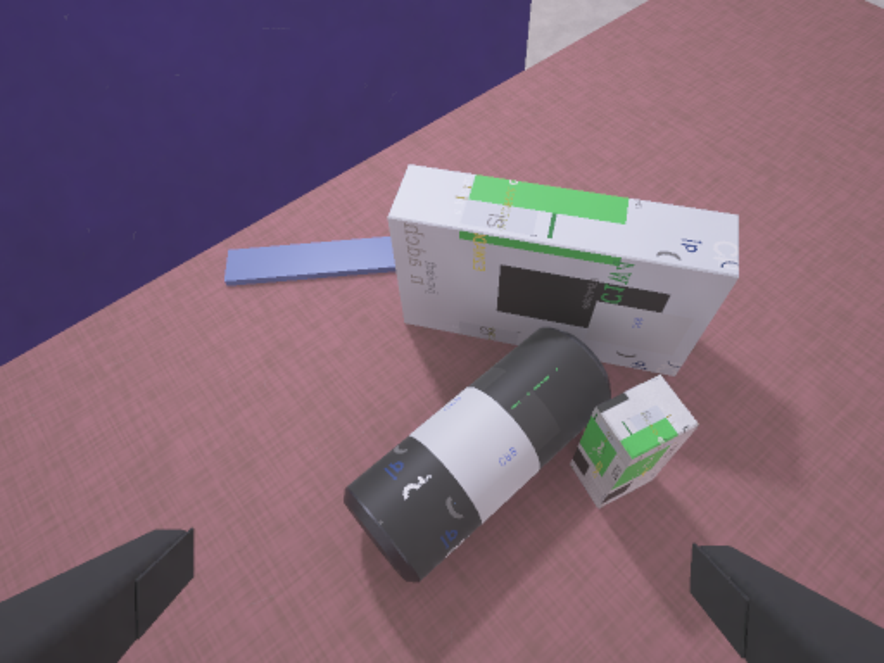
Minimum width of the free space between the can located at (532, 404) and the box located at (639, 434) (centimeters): 0.5cm
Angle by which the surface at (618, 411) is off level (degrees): 0°
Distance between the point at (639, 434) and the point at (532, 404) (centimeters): 5.1cm
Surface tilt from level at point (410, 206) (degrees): 0°
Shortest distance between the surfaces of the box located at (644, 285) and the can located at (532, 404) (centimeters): 0.7cm
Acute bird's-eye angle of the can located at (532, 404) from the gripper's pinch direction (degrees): 43°
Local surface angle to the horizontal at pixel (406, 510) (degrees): 13°
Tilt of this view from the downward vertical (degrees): 32°
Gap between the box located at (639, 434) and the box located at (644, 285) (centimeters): 4.3cm
